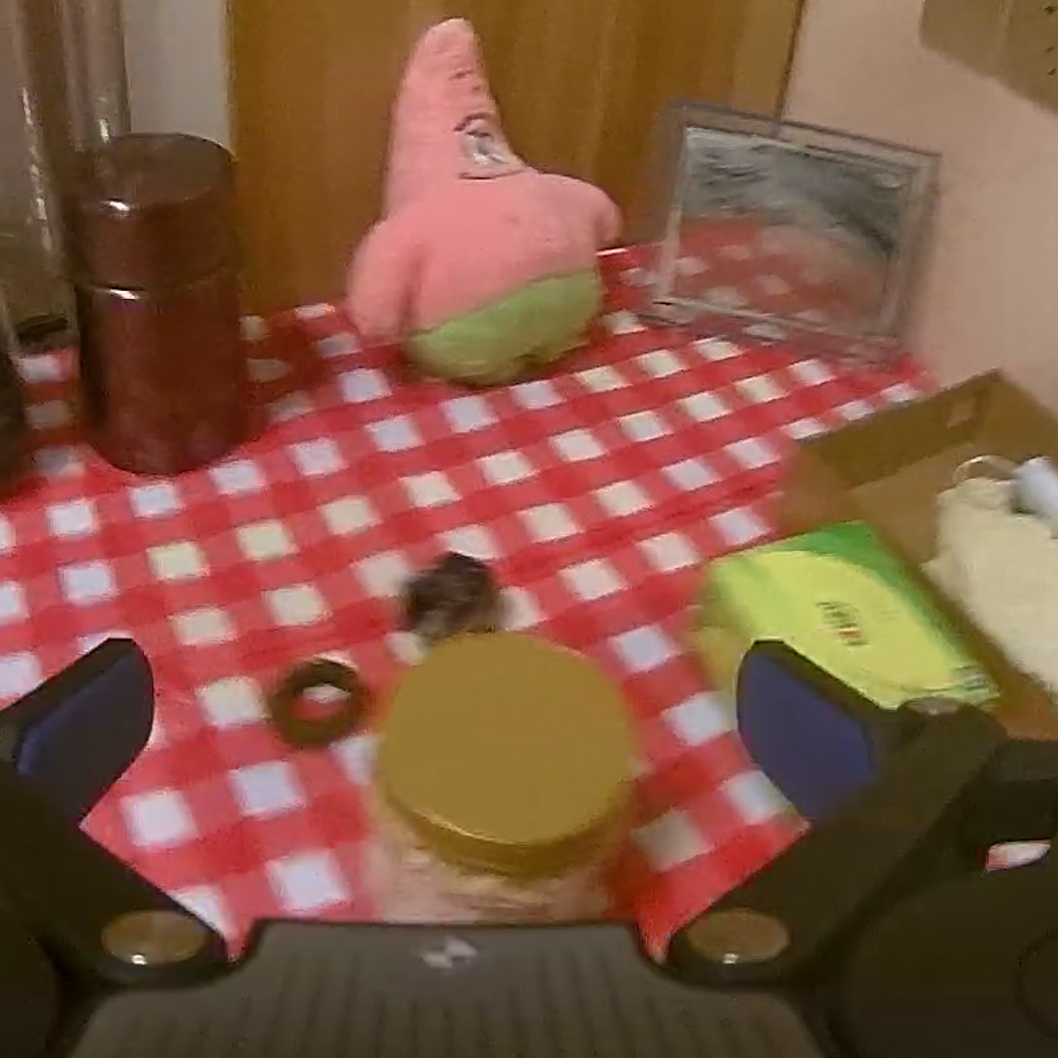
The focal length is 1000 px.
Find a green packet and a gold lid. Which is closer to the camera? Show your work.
Green packet: at (833, 593), depth ≈ 46.5 cm
Gold lid: at (507, 749), depth ≈ 33.8 cm
Comparison: 33.8 < 46.5
Closer: gold lid
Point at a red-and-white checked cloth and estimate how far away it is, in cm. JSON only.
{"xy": [603, 478], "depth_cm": 65.3}
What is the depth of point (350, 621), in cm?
55.0
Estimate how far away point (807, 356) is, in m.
0.775
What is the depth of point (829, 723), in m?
0.107
